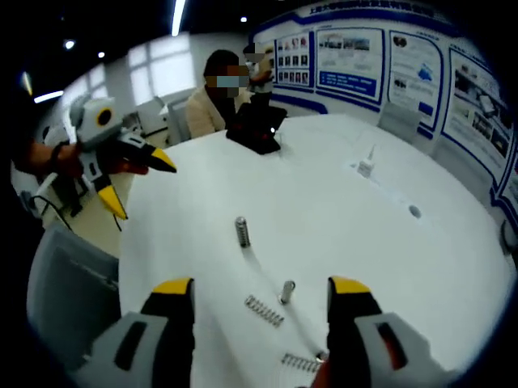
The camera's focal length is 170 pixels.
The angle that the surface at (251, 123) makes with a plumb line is 37 degrees.
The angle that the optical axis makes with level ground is 40 degrees.
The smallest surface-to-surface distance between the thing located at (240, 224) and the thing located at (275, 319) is 0.08 meters.
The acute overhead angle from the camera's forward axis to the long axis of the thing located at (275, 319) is 47 degrees.
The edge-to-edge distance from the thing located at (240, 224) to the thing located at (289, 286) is 0.09 meters.
